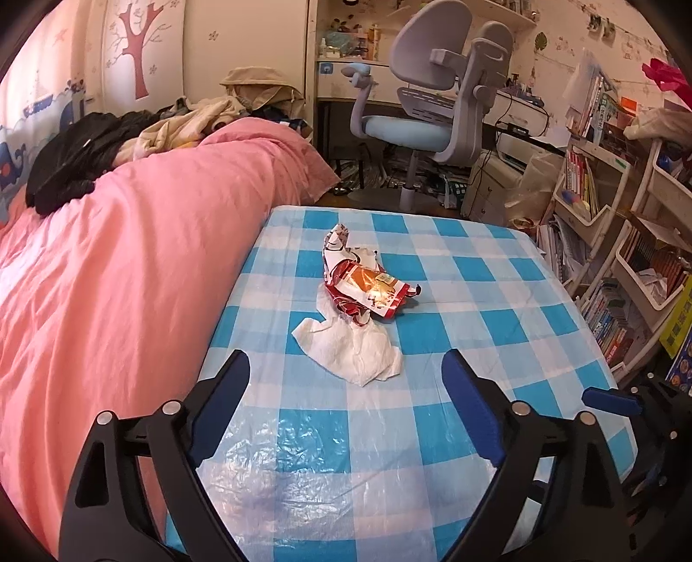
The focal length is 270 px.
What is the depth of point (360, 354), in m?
0.241
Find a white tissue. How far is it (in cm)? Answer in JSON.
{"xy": [359, 354], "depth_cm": 24.2}
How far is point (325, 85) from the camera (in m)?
0.970
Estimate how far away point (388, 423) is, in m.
0.197
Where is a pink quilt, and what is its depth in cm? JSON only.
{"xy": [116, 287], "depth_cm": 21.3}
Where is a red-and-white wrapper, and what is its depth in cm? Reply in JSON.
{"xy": [357, 282], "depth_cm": 29.3}
